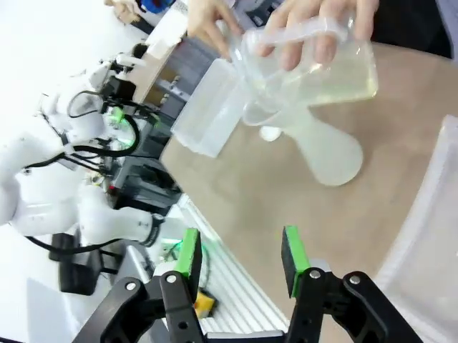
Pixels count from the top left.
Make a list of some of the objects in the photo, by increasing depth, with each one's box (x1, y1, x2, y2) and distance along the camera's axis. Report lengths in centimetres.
1. clear plastic container: [375, 116, 458, 343]; 28.9 cm
2. white bottle cap: [259, 126, 282, 142]; 61.0 cm
3. clear plastic container: [172, 59, 245, 158]; 83.7 cm

